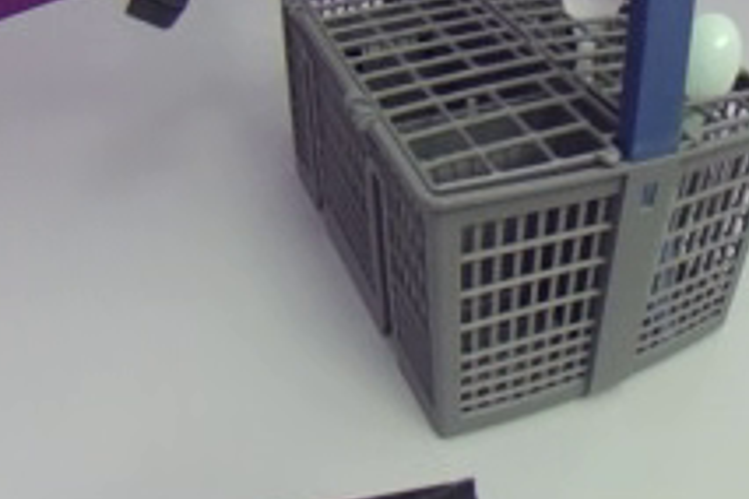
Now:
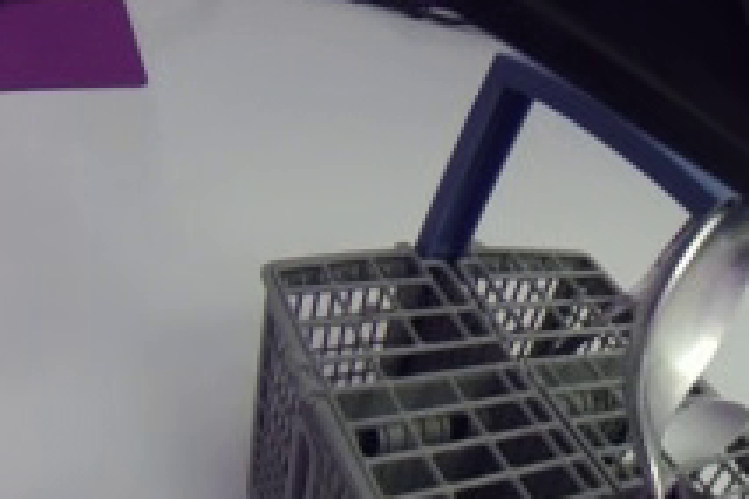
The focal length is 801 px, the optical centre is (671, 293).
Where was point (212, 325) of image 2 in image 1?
[271, 86]
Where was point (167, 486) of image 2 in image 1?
[235, 187]
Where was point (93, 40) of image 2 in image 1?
out of view
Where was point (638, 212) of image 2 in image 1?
out of view
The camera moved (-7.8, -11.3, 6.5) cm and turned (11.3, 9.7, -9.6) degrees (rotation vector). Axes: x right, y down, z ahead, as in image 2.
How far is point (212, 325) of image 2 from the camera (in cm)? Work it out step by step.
In image 1: (271, 86)
Lens distortion: too large to triangulate
Depth ≈ 37.6 cm
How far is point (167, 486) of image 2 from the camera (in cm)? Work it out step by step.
In image 1: (235, 187)
Lens distortion: too large to triangulate
Depth ≈ 28.7 cm
